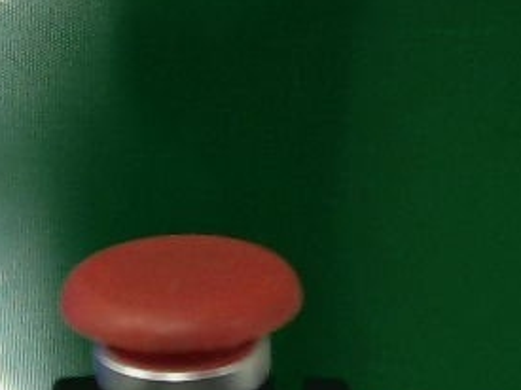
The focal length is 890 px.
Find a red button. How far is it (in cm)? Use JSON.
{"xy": [188, 301], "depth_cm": 15.3}
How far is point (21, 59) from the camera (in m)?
0.285
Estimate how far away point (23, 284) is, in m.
0.301
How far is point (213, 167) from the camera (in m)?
0.287
